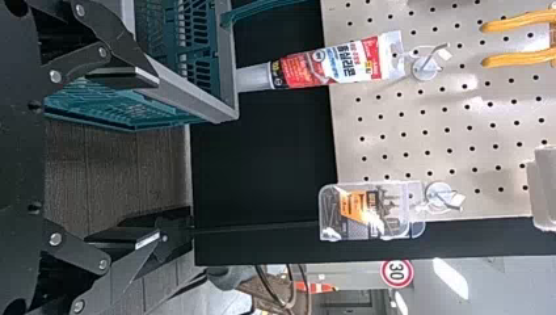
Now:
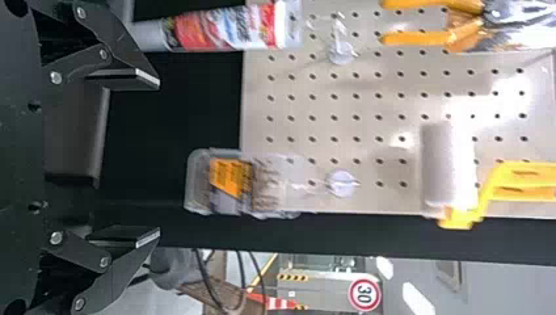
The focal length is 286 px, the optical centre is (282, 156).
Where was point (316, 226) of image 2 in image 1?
hidden
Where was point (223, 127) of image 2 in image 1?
[309, 148]
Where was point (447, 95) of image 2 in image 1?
[538, 99]
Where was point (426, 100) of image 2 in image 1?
[516, 106]
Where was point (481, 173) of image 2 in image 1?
out of view
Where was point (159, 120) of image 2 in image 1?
[244, 146]
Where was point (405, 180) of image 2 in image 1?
[502, 185]
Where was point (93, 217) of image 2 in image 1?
[195, 242]
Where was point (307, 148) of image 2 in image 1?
[402, 164]
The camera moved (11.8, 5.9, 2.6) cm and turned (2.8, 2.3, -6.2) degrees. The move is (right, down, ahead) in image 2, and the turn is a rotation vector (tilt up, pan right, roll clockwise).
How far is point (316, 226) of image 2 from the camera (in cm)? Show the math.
In image 1: hidden, so can't triangulate
Depth ~ 40.3 cm
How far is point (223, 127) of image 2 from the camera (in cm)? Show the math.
In image 1: (309, 148)
Lens distortion: small
With the camera's turn undone = (309, 148) rotated by (-2.8, -2.3, 6.2) degrees = (297, 164)
Parallax in x = 297 - 223 = 74 px
Pixels from centre = 297 - 282 = 15 px
Depth = (focal length * move right - pixels from centre * move ahead) / parallax = (286 * 11.8 - 15 * 2.6) / 74 = (3374.8 - 39) / 74 = 3335.8 / 74 = 45.1 cm
